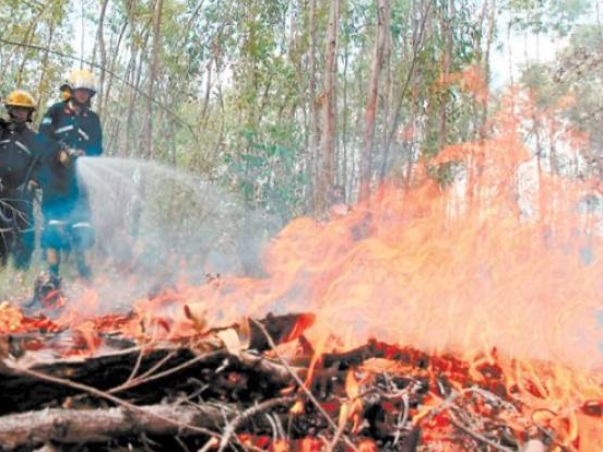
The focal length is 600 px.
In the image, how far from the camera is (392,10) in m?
19.8

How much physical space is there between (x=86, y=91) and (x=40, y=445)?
6124mm

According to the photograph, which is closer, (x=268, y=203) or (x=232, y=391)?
(x=232, y=391)

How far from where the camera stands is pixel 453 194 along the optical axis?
37.6 feet

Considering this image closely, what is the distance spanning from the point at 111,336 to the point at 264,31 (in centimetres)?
1388

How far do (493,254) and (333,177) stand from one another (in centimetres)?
623

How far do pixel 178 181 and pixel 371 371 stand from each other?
14.0 metres

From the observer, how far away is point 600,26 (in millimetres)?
20878

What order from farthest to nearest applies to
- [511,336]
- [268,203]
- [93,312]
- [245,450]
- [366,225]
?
[268,203] → [366,225] → [93,312] → [511,336] → [245,450]

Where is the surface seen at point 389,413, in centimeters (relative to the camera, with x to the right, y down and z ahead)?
(34, 71, 229)

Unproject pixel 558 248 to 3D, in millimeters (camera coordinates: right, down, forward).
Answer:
(2222, 193, 5178)

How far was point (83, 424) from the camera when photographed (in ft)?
5.42

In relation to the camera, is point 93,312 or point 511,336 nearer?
point 511,336

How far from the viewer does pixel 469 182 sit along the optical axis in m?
12.9

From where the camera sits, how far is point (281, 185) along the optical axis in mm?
16599

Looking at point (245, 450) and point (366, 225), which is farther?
point (366, 225)

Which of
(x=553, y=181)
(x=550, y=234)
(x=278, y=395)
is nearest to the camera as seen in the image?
(x=278, y=395)

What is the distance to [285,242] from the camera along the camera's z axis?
7646 millimetres

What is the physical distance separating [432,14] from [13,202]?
10624 mm

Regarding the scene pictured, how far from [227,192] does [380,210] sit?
712 cm

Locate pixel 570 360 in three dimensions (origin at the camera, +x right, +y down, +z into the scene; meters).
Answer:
(1.50, 0.75, 3.34)

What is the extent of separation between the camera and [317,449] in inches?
79.9

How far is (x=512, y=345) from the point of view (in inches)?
133
